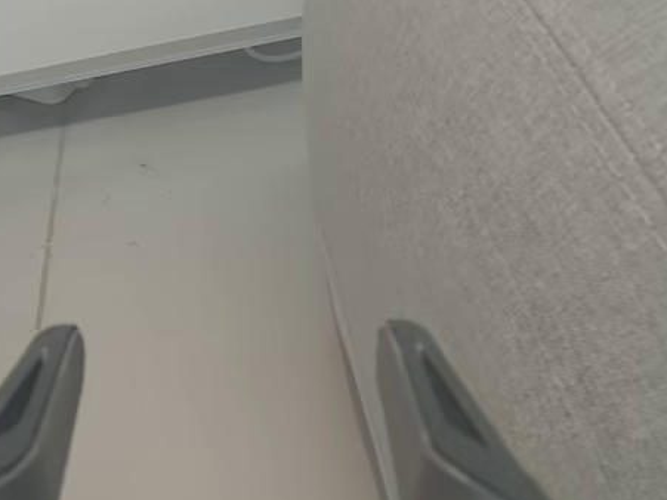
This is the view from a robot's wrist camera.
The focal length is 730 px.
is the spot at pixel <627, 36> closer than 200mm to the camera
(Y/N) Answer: Y.
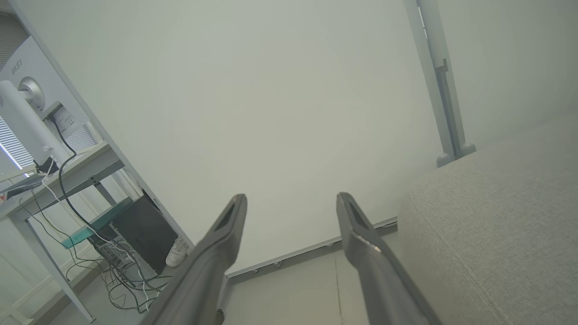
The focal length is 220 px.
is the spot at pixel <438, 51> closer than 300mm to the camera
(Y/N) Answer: N.
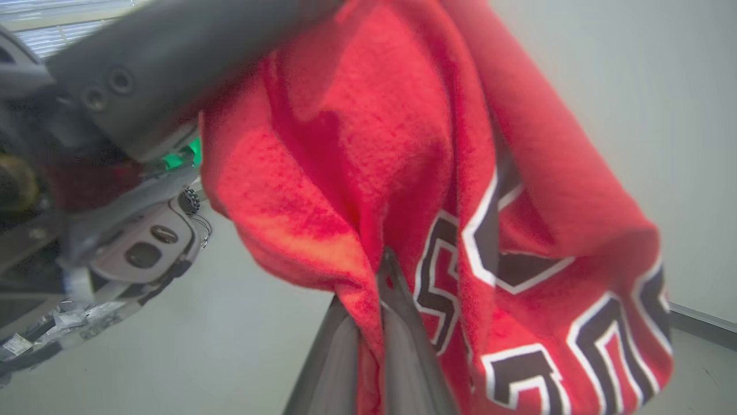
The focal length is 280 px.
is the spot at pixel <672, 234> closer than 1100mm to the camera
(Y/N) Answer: Y.
